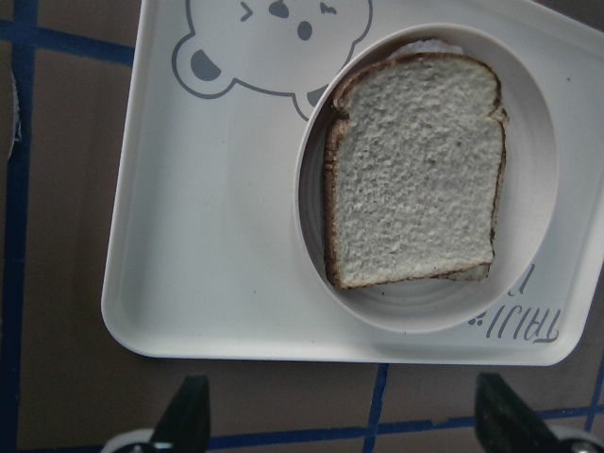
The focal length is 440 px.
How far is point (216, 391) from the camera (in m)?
0.283
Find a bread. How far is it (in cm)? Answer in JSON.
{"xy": [413, 160], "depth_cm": 25.7}
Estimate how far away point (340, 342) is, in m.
0.304
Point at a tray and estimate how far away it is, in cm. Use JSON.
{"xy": [210, 278], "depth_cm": 26.6}
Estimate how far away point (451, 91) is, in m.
0.250
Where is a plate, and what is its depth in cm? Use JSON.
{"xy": [425, 306], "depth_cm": 30.6}
